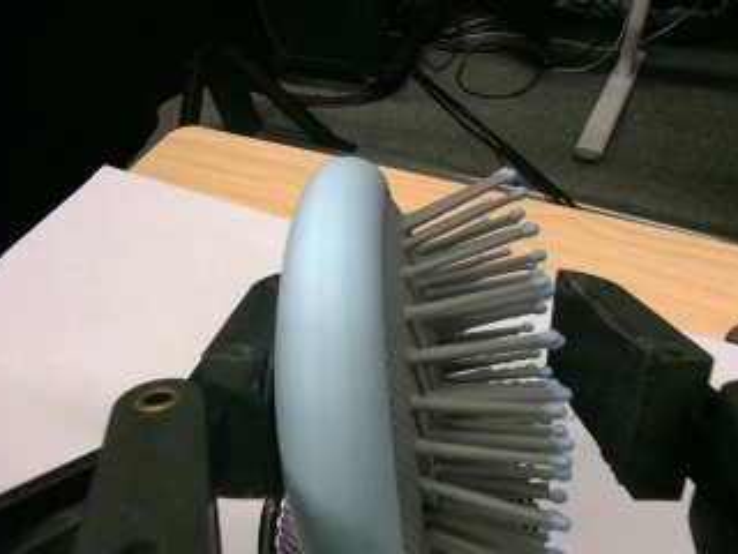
what depth is the point at x=517, y=65 at
I need it in inches.

Approximately 62.6 inches

Is the point at x=460, y=455 nearer than 1 inch to the camera or not? Reply YES or NO.

NO

What's the camera's distance to the point at x=704, y=428 (inches)?

Approximately 2.7 inches

the depth at the point at x=637, y=439 (inches)?

Approximately 2.9 inches

What's the distance from my viewpoint to the point at x=330, y=522 (inches)?

Approximately 2.7 inches

I want to know how far the point at x=395, y=522 is from the camera. I need it in inches.

Approximately 2.7 inches

For this image, determine the depth of the point at x=317, y=402. I need it in inches.

Approximately 2.7 inches

